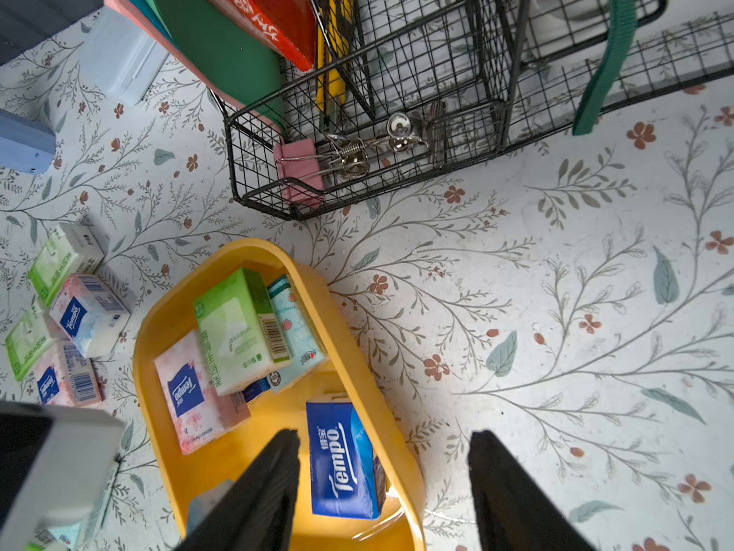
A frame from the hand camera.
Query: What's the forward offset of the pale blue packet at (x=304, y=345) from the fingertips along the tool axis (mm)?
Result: 132
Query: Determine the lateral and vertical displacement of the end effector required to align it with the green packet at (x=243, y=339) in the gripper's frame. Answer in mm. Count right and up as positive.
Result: (-106, -55)
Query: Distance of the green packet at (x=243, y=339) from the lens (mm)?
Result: 225
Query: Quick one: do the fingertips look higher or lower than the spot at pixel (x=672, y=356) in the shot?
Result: lower
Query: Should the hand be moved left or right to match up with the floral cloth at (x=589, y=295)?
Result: right
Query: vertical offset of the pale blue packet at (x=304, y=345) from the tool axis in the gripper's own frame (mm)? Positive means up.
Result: -72
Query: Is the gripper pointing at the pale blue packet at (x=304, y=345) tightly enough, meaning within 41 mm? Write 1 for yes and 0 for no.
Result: 0
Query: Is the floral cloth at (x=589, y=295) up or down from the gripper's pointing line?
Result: down
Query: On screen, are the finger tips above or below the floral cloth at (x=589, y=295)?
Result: below
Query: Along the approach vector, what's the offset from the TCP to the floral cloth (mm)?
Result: 126
